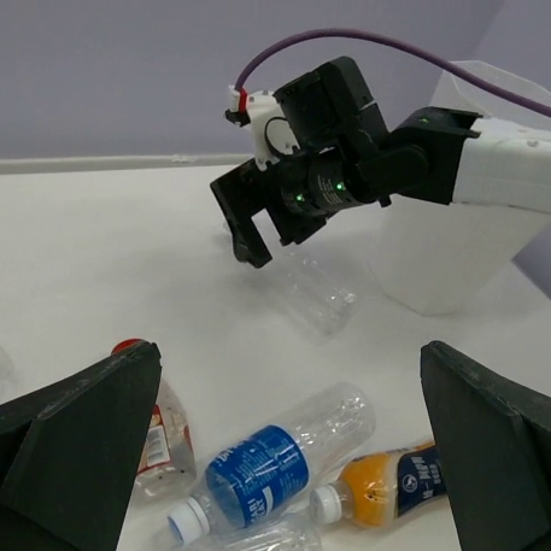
side shift to align with the blue-labelled bottle at [261, 473]: left by 1.3 inches
tool tip to the blue-labelled bottle at [261, 473] along axis: 2.0 inches
the white cap at [188, 521] sideways distance from gripper: left by 3.5 inches
